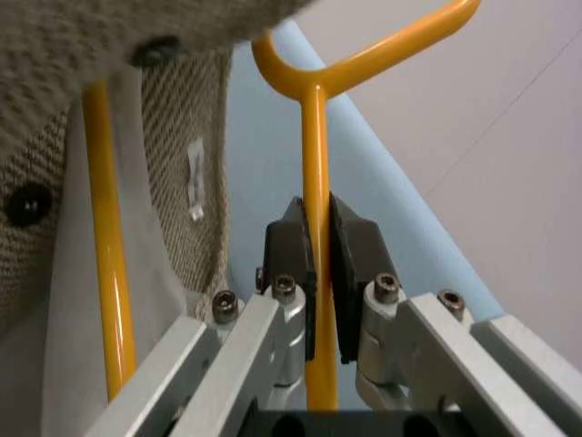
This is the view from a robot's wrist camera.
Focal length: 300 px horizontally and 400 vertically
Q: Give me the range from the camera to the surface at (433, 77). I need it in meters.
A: 0.65m
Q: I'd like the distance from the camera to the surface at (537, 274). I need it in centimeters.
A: 52cm
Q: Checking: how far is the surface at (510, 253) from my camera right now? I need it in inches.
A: 22in
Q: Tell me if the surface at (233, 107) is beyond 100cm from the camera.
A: No
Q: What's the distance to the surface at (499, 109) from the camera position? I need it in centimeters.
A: 58cm
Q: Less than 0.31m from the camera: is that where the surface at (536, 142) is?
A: No
